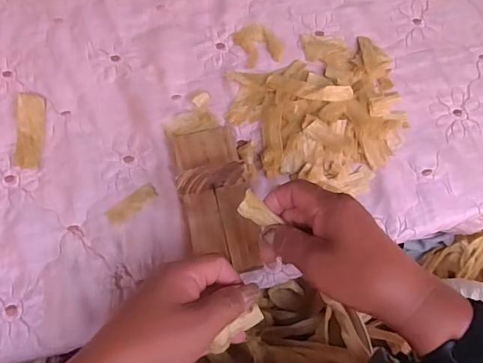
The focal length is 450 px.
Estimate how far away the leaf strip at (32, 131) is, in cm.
52.4
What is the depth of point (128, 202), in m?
0.497
